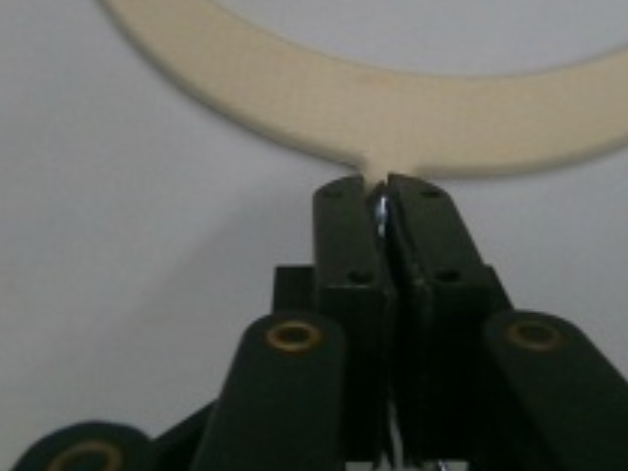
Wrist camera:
Q1. the depth at the spot at pixel (509, 202)?
A1. 10.6cm

Q2. Find the real distance, not the image one, between the spot at pixel (25, 175) and the spot at pixel (187, 388).
A2. 4.7cm

Q3. What's the distance between the spot at pixel (13, 373) and the spot at pixel (190, 13)?
A3. 7.0cm

